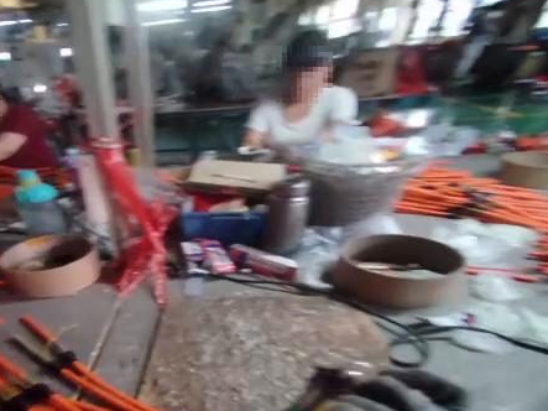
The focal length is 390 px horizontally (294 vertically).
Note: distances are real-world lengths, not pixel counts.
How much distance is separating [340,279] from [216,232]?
311 millimetres

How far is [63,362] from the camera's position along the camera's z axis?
0.51m

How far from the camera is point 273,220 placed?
2.838 feet

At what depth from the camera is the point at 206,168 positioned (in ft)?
3.96

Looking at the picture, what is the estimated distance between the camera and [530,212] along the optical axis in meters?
1.22

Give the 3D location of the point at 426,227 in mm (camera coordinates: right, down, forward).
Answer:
(361, 83, 1107)

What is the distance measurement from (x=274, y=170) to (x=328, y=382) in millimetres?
1066

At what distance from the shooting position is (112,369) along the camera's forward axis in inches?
20.30

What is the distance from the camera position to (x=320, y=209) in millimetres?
930

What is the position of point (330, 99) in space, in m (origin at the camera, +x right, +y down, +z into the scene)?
(0.164, -0.458, 1.644)

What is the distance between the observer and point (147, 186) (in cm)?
107.9

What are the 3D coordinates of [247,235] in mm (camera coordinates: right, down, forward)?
(-61, 89, 947)

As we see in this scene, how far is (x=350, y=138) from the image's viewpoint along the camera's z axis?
3.261 feet

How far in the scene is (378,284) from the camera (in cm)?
78.4
